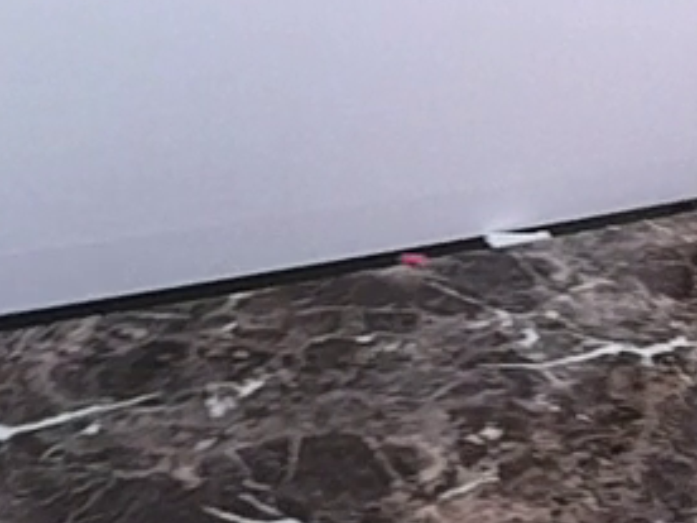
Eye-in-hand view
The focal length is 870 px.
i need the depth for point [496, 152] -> Roughly 71.2 centimetres from the viewpoint.
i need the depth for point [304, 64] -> Roughly 56.9 centimetres from the viewpoint.
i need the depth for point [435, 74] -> Roughly 62.9 centimetres from the viewpoint.
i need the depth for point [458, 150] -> Roughly 68.8 centimetres from the viewpoint.
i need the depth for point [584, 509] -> Roughly 51.7 centimetres from the viewpoint.
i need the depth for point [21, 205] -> Roughly 52.9 centimetres from the viewpoint.
